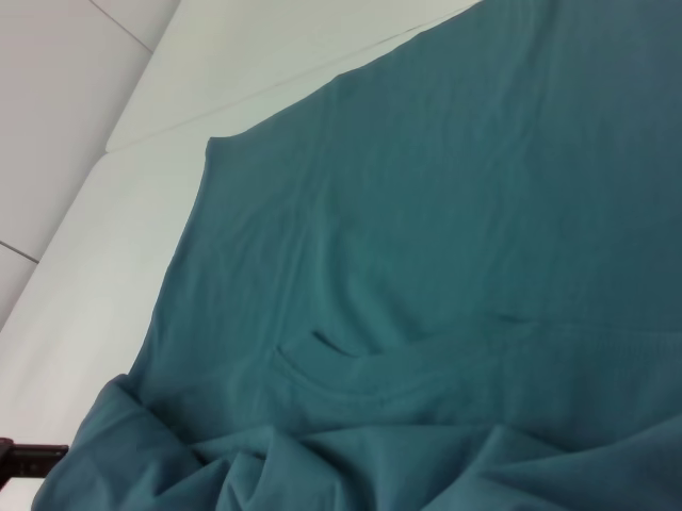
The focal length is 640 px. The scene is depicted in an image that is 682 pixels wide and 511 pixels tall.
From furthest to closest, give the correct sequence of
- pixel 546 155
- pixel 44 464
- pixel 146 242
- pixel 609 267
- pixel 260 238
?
pixel 146 242 > pixel 260 238 > pixel 44 464 > pixel 546 155 > pixel 609 267

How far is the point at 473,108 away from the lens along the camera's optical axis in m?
0.438

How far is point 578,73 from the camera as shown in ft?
1.275

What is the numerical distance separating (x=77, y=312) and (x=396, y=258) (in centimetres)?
47.4

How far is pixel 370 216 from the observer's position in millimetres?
455

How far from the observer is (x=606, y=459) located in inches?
10.12

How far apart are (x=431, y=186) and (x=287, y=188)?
0.165 metres

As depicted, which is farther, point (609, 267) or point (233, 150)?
point (233, 150)

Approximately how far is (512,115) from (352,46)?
25.2 cm

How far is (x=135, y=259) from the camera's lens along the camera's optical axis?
70.8 centimetres

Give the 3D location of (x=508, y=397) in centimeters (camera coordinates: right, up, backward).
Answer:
(7.7, -6.6, -30.8)

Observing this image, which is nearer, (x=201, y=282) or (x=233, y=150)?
(x=201, y=282)

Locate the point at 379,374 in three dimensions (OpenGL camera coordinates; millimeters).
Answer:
(19, -67, -371)

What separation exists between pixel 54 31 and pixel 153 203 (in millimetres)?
409

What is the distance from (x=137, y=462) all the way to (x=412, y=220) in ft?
0.770

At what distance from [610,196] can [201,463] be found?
11.89 inches

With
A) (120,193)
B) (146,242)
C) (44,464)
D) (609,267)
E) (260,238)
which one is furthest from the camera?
(120,193)

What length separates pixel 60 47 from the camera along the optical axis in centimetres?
97.4

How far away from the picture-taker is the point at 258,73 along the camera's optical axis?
0.730 m

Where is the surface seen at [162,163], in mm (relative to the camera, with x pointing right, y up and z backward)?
(-226, 116, -795)

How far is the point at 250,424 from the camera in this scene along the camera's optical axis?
16.81 inches

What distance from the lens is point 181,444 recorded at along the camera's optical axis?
44.3cm

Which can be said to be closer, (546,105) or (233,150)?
(546,105)
